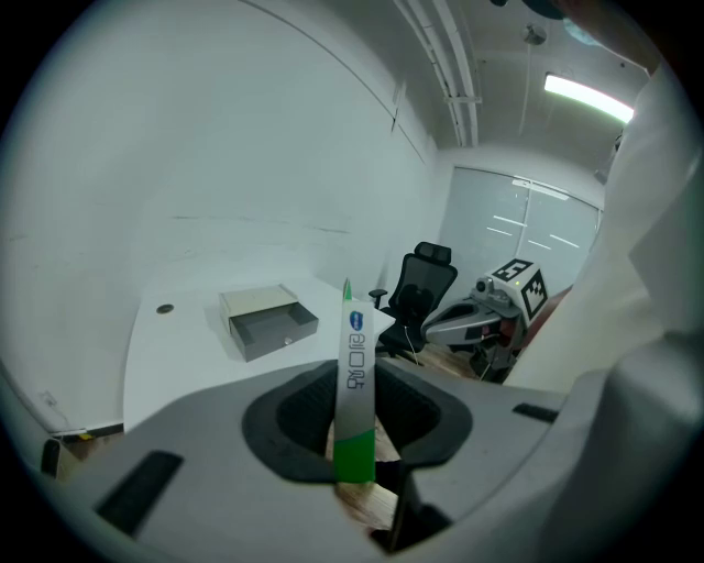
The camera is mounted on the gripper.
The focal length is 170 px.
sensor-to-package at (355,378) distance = 91 millimeters
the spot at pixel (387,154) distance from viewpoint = 1080 millimeters
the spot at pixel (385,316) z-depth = 691 millimeters
